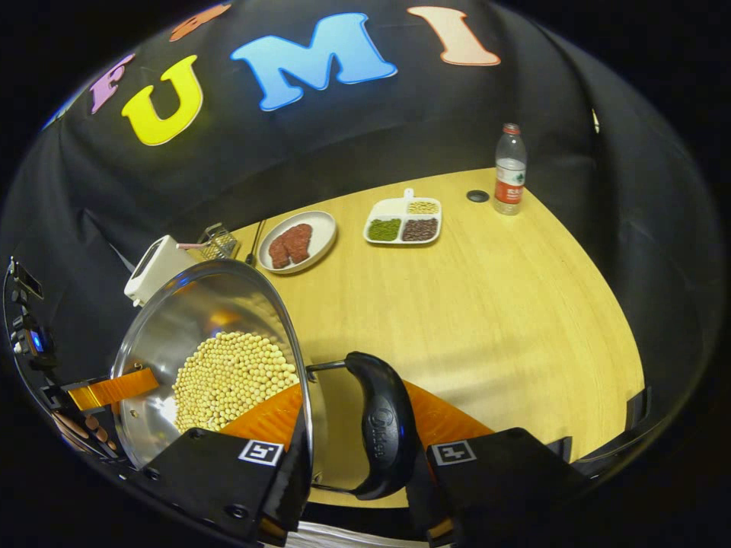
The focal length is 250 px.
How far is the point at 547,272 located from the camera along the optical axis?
0.333m

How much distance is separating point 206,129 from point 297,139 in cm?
27.3

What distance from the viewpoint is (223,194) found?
624mm

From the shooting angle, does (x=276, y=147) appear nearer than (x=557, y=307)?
No

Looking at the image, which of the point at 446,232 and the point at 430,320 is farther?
the point at 446,232

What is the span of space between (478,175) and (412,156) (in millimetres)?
192

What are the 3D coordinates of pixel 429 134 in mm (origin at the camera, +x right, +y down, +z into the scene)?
(171, -413, 522)

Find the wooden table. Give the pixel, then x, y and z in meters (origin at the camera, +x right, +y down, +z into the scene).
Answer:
(492,304), at (0.191, 0.051, 0.329)

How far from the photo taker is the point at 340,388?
30.1 cm

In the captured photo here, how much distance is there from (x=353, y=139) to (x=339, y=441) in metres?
0.704

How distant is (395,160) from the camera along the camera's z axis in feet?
1.930

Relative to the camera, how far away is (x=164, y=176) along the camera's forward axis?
20.53 inches

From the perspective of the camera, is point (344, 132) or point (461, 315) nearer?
point (461, 315)

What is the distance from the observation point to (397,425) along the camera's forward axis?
0.249 ft

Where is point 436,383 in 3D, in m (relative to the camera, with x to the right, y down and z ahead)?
(0.094, 0.160, 0.278)

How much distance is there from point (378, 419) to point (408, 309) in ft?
0.978

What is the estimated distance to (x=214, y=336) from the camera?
0.693 feet

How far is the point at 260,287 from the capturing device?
15.2 cm
